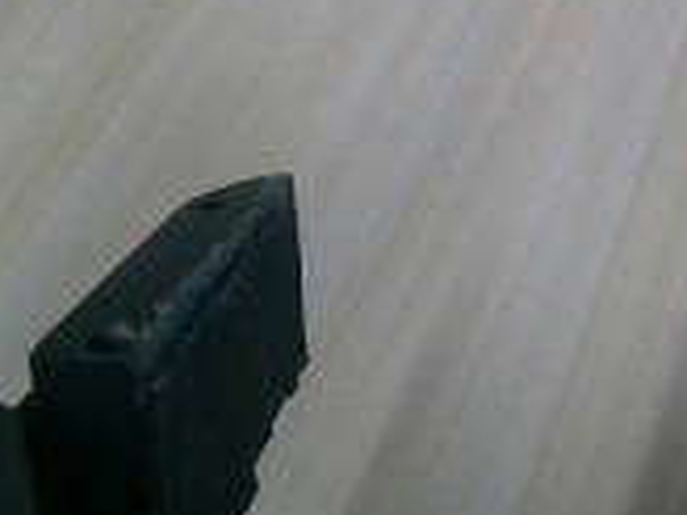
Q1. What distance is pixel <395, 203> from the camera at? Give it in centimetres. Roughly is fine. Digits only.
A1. 14

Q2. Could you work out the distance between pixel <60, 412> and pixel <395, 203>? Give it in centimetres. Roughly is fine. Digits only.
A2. 8

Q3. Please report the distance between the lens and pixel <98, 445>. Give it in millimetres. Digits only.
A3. 72

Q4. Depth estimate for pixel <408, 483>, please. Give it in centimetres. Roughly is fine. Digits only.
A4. 13

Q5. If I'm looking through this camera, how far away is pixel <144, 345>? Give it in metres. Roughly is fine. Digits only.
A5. 0.07

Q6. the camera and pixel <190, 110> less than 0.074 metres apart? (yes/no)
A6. No

